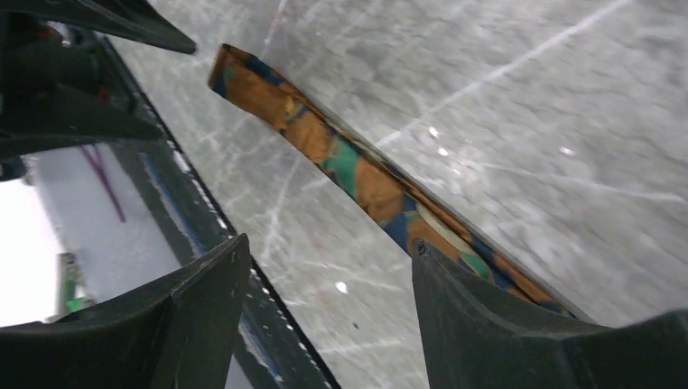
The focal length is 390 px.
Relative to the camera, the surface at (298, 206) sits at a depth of 31.6 cm.
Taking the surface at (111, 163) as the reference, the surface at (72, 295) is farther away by 30.3 cm.
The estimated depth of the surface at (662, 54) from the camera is 15.5 cm.
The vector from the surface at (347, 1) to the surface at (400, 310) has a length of 20.6 cm.
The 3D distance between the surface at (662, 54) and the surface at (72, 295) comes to 105.7 cm.
